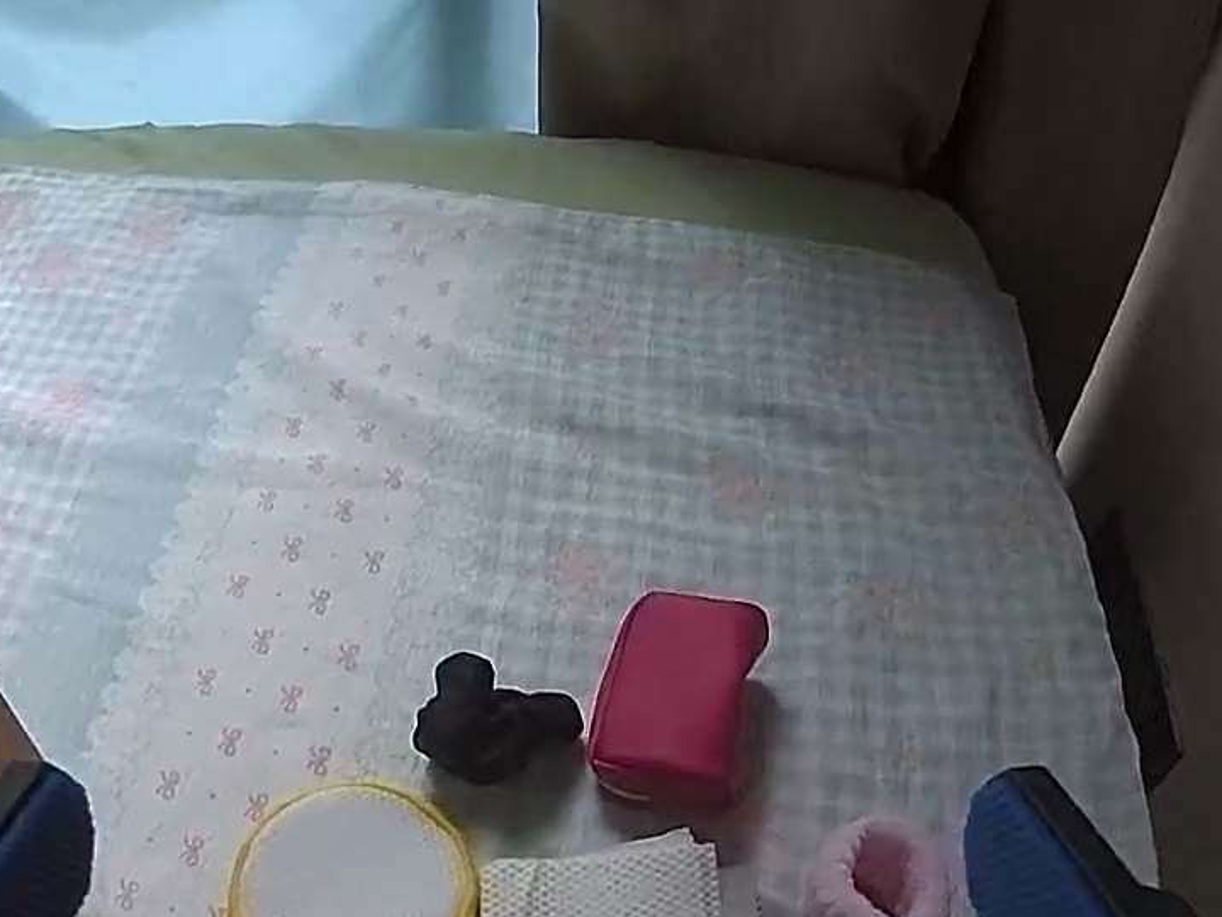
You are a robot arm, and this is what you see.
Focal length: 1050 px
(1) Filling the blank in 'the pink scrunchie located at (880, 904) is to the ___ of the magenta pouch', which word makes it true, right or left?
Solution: right
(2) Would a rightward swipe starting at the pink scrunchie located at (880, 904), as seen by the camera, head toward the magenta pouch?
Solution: no
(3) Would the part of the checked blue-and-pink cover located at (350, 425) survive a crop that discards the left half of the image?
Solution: no
